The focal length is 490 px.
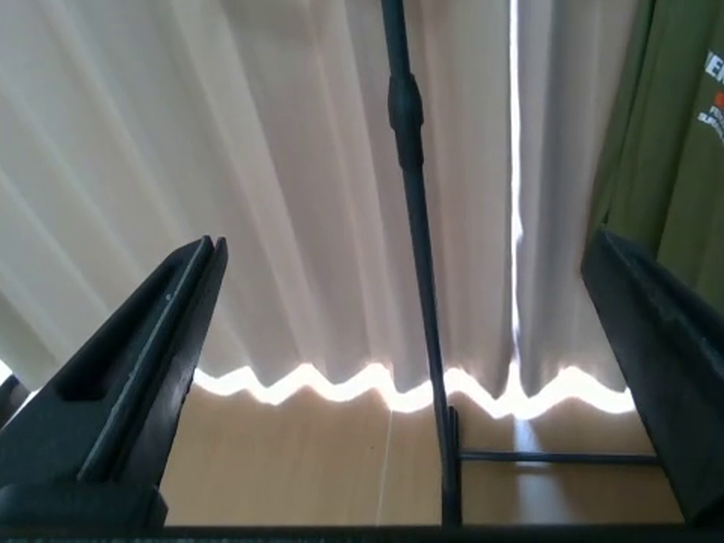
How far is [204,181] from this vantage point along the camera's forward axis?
89.1 centimetres

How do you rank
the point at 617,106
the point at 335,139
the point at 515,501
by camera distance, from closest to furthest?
the point at 617,106 < the point at 335,139 < the point at 515,501

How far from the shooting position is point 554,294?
91.7 centimetres

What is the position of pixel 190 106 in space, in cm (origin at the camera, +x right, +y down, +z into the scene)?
(-27.4, -26.6, 79.2)

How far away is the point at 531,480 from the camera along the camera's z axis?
100.4cm

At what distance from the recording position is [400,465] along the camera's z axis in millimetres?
1078

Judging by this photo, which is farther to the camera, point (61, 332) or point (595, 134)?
point (61, 332)

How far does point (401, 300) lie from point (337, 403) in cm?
39.1

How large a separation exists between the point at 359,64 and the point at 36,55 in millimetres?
521

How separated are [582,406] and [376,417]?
473mm

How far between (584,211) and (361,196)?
0.365 metres

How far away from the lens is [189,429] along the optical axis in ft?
4.175

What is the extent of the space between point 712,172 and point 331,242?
23.55 inches

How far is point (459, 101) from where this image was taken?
0.697 metres

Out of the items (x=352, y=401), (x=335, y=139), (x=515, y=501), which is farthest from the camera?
(x=352, y=401)

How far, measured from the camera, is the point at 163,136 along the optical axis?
2.756 feet

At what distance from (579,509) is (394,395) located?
448 mm

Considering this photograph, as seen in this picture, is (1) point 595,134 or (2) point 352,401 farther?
(2) point 352,401

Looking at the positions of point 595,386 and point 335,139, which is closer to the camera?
point 335,139

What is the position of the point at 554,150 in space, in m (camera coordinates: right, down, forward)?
(0.285, -0.181, 0.724)

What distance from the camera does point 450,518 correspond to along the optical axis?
95.7 cm

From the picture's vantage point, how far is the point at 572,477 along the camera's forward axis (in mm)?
993

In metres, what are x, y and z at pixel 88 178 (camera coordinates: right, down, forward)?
(-0.519, -0.177, 0.935)
